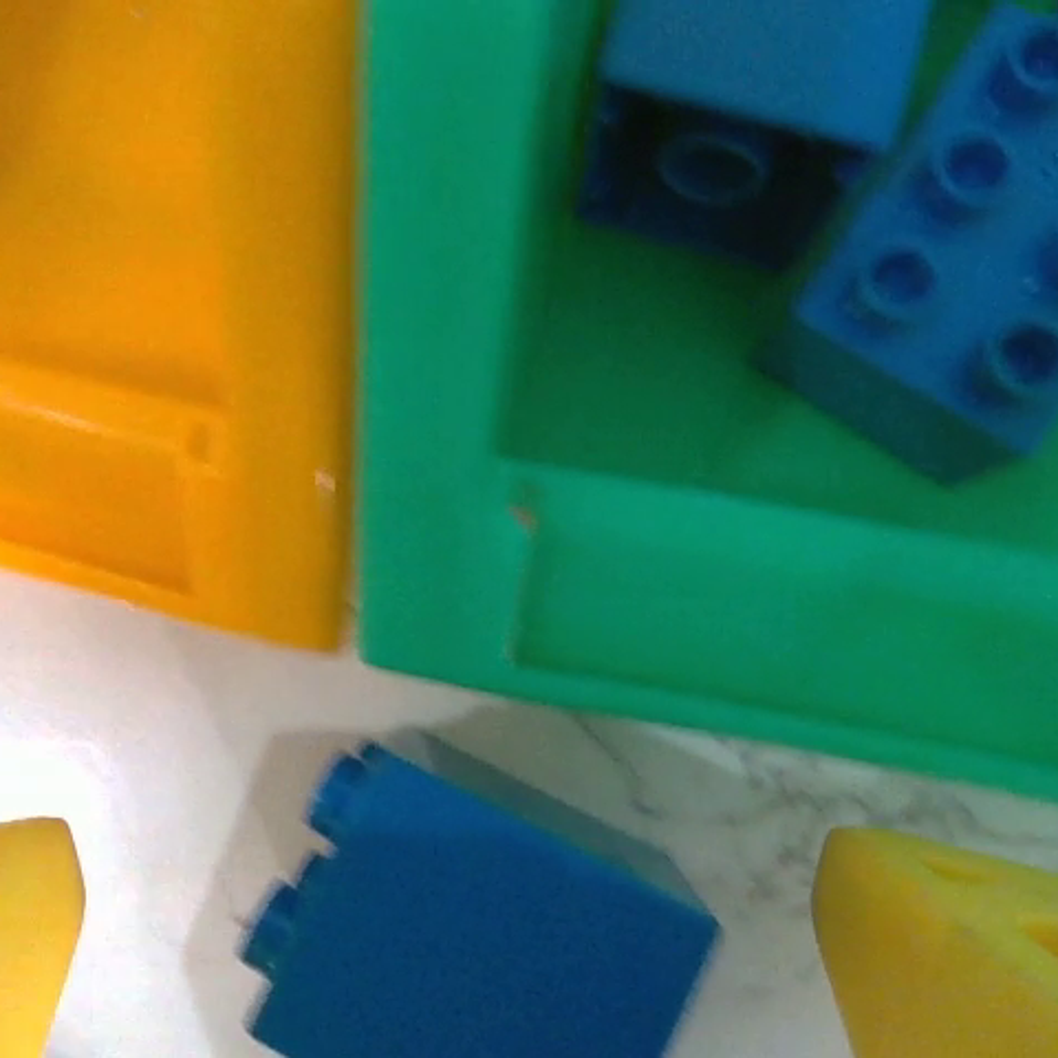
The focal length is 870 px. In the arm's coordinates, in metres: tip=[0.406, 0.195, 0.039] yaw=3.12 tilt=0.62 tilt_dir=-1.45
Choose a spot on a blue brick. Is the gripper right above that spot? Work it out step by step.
Blue brick: at (490, 937)
Where the gripper would land: (448, 871)
Gap right in the picture ~ 0.005 m
Gap up in the picture ~ -0.005 m
Picture right, in the arm's axes = (cos(yaw), sin(yaw)) = (cos(3.12), sin(3.12)) = (-1.000, 0.022)
Picture up, in the arm's axes = (-sin(yaw), cos(yaw)) = (-0.022, -1.000)
Move = gap right * picture right + gap up * picture up = 0.005 * (-1.000, 0.022) + (-0.005) * (-0.022, -1.000) = (-0.005, 0.005) m
Target = tip + move = (0.406, 0.195) + (-0.005, 0.005) = (0.401, 0.200) m
Length of the move = sqrt((-0.005)**2 + 0.005**2) = 0.007 m
Lined up (within 0.02 m)? 0.007 < 0.02, so yes
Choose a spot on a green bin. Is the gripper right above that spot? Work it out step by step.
Green bin: at (444, 331)
Where the gripper would land: (448, 871)
Gap right in the picture ~ 0.004 m
Gap up in the picture ~ 0.045 m
Picture right, in the arm's axes = (cos(yaw), sin(yaw)) = (cos(3.12), sin(3.12)) = (-1.000, 0.022)
Picture up, in the arm's axes = (-sin(yaw), cos(yaw)) = (-0.022, -1.000)
Move = gap right * picture right + gap up * picture up = 0.004 * (-1.000, 0.022) + 0.045 * (-0.022, -1.000) = (-0.005, -0.045) m
Target = tip + move = (0.406, 0.195) + (-0.005, -0.045) = (0.401, 0.150) m
Length of the move = sqrt((-0.005)**2 + (-0.045)**2) = 0.045 m
Lined up (within 0.02 m)? 0.045 >= 0.02, so no
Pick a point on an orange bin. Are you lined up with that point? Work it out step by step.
Orange bin: at (23, 265)
Where the gripper would land: (448, 871)
Gap right in the picture ~ -0.068 m
Gap up in the picture ~ 0.083 m
Picture right, in the arm's axes = (cos(yaw), sin(yaw)) = (cos(3.12), sin(3.12)) = (-1.000, 0.022)
Picture up, in the arm's axes = (-sin(yaw), cos(yaw)) = (-0.022, -1.000)
Move = gap right * picture right + gap up * picture up = -0.068 * (-1.000, 0.022) + 0.083 * (-0.022, -1.000) = (0.066, -0.084) m
Target = tip + move = (0.406, 0.195) + (0.066, -0.084) = (0.472, 0.111) m
Length of the move = sqrt(0.066**2 + (-0.084)**2) = 0.107 m
Lined up (within 0.02 m)? 0.107 >= 0.02, so no
